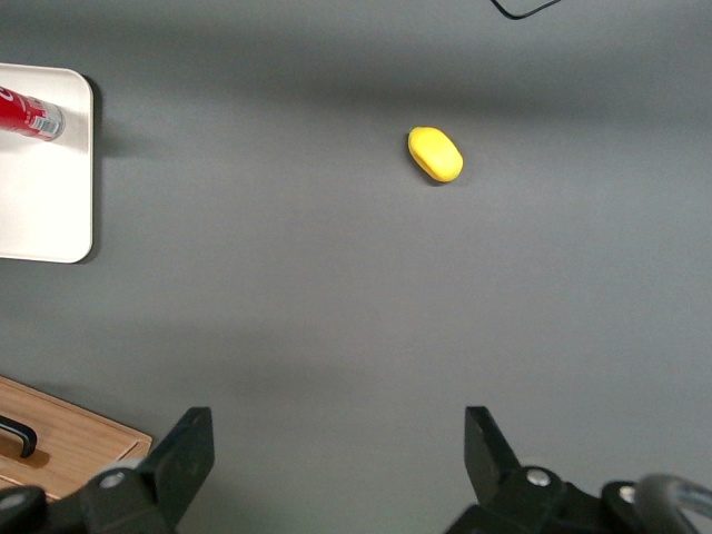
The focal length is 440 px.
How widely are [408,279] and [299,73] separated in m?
0.30

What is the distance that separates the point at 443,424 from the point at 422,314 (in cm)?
17.0

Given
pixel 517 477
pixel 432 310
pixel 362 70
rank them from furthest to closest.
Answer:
1. pixel 432 310
2. pixel 362 70
3. pixel 517 477

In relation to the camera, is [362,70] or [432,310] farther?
[432,310]

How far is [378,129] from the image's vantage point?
576mm

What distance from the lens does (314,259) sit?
60.0 centimetres

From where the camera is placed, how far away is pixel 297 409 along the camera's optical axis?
2.072 feet

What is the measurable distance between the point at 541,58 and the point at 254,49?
36.3cm

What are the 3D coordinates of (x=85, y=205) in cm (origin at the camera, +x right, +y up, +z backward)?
(-36.0, 7.6, -57.7)

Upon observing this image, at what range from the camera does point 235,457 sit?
0.64m

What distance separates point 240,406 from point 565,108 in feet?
1.96

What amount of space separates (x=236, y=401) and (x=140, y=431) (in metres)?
0.14

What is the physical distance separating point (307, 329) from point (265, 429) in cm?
16.2

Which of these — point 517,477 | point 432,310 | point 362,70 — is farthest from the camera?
point 432,310

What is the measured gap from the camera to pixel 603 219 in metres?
0.60

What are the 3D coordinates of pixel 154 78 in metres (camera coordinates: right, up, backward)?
(-0.263, 0.234, -0.561)

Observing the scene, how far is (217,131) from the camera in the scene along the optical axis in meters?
0.57

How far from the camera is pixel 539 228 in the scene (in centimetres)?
60.0

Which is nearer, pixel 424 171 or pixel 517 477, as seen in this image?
pixel 517 477

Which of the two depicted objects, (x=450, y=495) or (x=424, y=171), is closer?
(x=424, y=171)

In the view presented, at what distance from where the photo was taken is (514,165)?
587mm

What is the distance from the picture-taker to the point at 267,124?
0.57 meters

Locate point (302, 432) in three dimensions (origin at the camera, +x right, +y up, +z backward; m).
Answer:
(-0.088, -0.243, -0.637)
